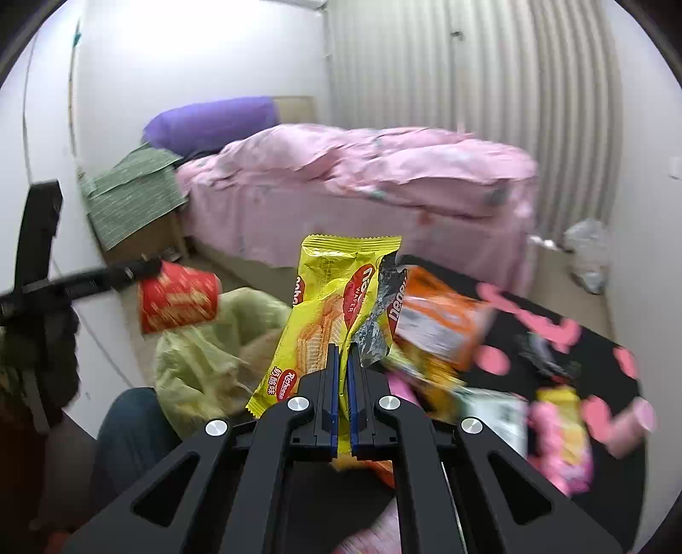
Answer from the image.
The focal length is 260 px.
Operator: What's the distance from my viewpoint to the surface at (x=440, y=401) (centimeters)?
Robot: About 22.1 centimeters
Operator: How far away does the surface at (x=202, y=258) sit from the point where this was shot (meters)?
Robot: About 1.605 meters
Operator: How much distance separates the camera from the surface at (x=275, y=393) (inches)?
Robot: About 4.8 inches
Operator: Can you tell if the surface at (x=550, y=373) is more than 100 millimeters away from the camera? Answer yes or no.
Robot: Yes
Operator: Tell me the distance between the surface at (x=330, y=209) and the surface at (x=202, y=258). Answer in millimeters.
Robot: About 1320 millimeters
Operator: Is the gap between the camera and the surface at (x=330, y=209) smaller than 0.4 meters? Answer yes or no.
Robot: No
